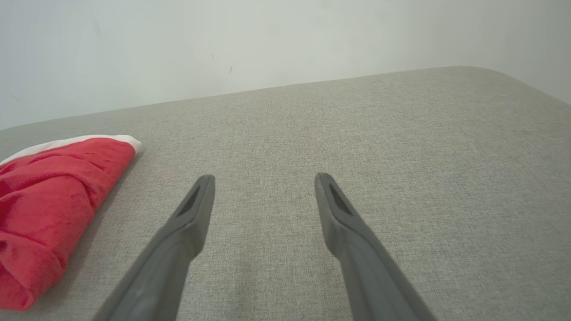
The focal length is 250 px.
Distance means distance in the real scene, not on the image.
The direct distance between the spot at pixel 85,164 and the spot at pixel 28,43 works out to 62.1 cm.
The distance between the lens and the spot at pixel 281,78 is 60.4 cm.
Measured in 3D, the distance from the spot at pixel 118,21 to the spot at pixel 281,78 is 37.9 cm.
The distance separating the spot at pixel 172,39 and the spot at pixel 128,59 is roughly 12.0 cm.
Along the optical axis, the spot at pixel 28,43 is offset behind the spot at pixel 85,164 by 34.4 cm.
